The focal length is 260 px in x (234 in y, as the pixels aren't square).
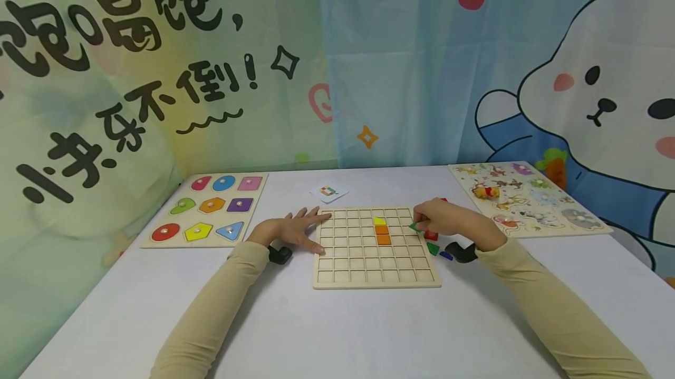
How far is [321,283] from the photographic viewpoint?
0.462 metres

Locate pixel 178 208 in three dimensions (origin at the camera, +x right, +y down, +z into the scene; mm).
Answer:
(-370, 52, 643)

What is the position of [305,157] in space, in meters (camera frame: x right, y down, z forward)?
(-0.069, -0.110, 0.790)

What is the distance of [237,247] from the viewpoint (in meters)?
0.436

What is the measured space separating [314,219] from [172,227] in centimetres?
31.8

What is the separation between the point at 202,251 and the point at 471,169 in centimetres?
70.4

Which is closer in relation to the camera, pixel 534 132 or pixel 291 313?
pixel 291 313

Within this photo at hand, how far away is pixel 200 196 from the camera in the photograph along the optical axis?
2.219ft

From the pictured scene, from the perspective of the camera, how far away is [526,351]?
357mm

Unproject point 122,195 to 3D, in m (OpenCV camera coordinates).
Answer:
(-0.417, 0.013, 0.527)

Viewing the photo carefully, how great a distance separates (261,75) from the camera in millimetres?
620

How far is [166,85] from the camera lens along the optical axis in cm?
61.1

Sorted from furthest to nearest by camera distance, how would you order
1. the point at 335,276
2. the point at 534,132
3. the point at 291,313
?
the point at 534,132, the point at 335,276, the point at 291,313

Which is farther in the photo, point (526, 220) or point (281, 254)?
point (526, 220)

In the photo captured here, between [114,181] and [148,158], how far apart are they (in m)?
0.104

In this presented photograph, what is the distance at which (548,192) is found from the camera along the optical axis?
0.621m

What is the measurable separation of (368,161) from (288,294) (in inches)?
19.00

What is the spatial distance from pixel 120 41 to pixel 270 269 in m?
0.565

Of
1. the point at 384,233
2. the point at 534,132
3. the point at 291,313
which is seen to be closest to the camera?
the point at 291,313

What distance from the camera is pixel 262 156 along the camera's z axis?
2.562ft

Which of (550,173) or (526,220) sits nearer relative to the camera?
(526,220)

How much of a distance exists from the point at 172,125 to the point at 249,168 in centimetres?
23.5

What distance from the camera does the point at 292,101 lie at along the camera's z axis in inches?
26.99
